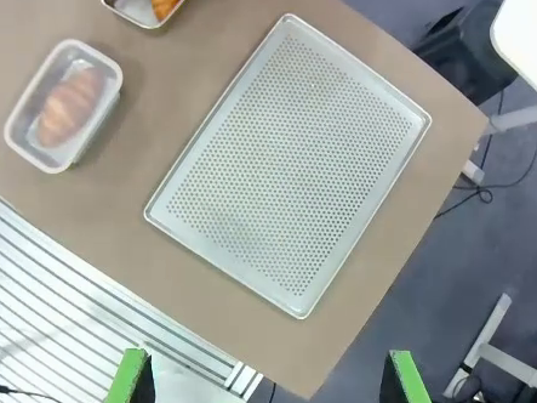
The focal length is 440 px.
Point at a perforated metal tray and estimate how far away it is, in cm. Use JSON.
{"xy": [276, 186], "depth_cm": 68.5}
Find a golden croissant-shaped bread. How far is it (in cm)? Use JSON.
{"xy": [69, 103], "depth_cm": 60.0}
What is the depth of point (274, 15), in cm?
66.7
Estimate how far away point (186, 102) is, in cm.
66.1
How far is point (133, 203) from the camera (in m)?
0.663
